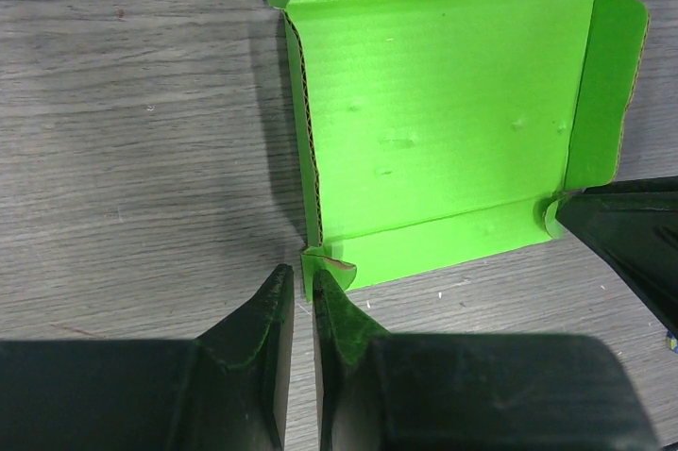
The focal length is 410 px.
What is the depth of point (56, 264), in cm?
13.0
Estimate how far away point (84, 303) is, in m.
0.137
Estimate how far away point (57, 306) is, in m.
0.135
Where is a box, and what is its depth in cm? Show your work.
Pixel: (462, 92)
Endpoints: (299, 146), (626, 106)
Span in the image = sqrt((626 - 299)**2 + (146 - 106)**2) = 329 px
True span ~ 11.7 cm
Depth = focal length * true span / span in the image = 410 * 11.7 / 329 = 14.6 cm
